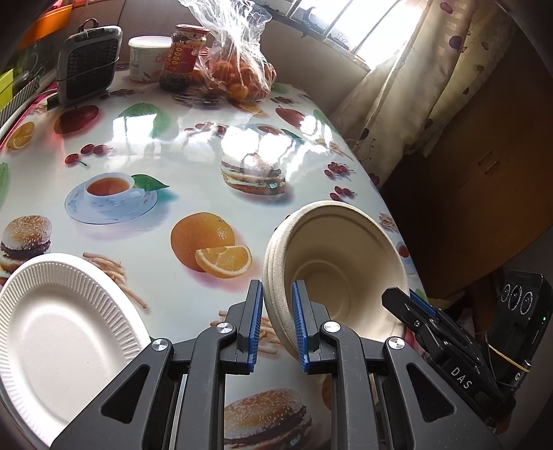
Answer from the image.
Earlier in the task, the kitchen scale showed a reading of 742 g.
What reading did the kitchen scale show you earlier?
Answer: 742 g
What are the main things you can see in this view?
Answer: Plate, bowl, jar, tub, plastic bag, curtain, table
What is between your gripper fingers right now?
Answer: The rim of a cream-coloured bowl
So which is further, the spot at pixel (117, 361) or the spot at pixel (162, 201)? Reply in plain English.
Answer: Of the two, the spot at pixel (117, 361) and the spot at pixel (162, 201), the farther is the spot at pixel (162, 201).
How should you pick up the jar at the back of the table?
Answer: Grip its sides firmly and keep it upright
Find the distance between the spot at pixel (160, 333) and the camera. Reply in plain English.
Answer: Measured from the camera, the spot at pixel (160, 333) is 13.8 cm away.
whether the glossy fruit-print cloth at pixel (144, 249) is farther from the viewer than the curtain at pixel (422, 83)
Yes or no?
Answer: no
